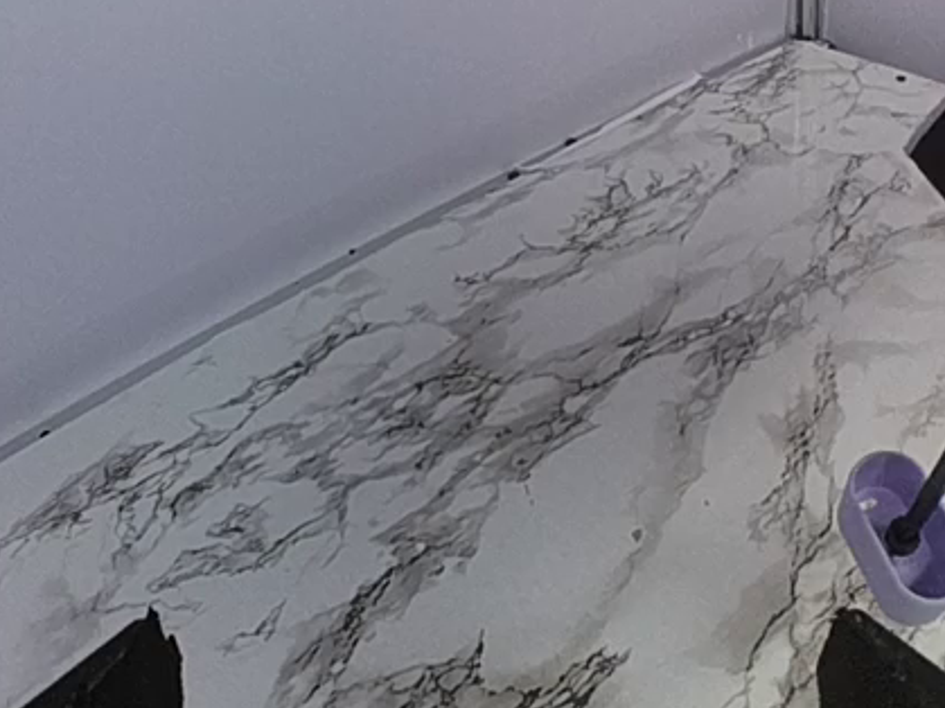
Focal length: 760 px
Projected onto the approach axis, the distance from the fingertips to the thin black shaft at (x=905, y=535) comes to 8.4 cm.
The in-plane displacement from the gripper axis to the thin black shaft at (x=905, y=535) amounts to 12.3 cm to the right and 6.6 cm down.
